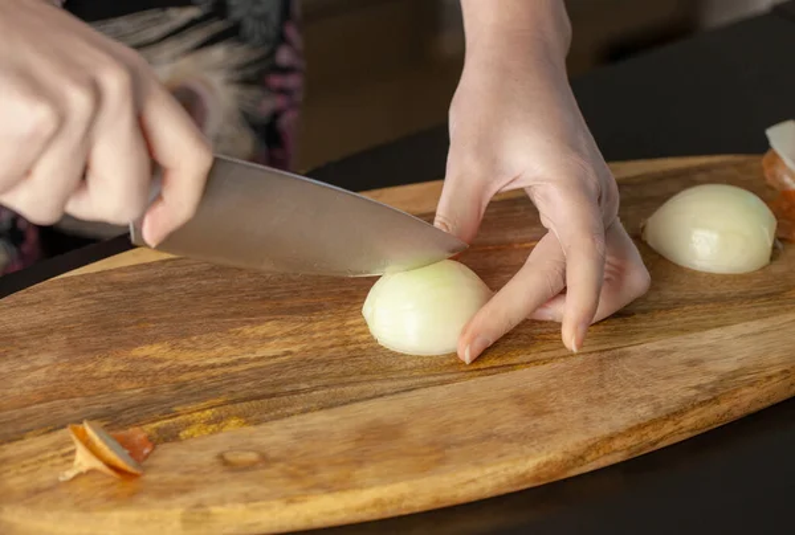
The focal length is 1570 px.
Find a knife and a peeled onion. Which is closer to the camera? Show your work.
Knife: at (300, 228), depth ≈ 84.9 cm
Peeled onion: at (713, 229), depth ≈ 94.7 cm
Depths: 84.9 < 94.7
Closer to the camera: knife
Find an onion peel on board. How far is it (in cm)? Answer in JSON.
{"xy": [107, 450], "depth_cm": 79.0}
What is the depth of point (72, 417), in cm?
83.2
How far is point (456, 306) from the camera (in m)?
0.880
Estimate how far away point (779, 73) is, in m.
1.215
